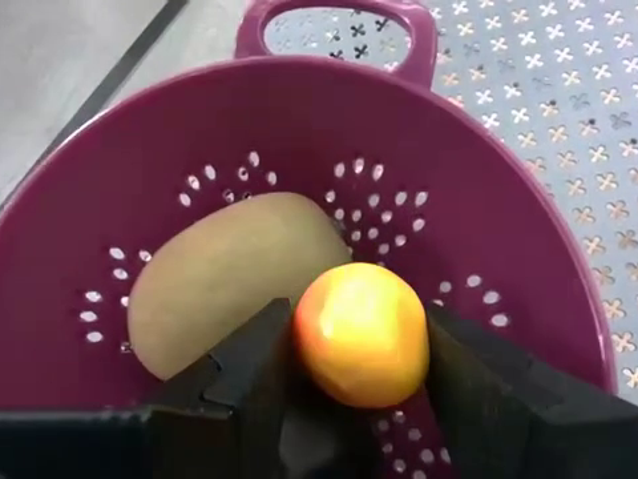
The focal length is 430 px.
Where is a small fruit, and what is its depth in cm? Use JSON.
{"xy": [360, 323], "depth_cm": 8.5}
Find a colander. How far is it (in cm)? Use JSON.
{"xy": [326, 128], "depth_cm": 12.0}
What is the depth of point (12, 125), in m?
1.58
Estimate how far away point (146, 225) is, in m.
0.13
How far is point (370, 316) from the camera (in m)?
0.09
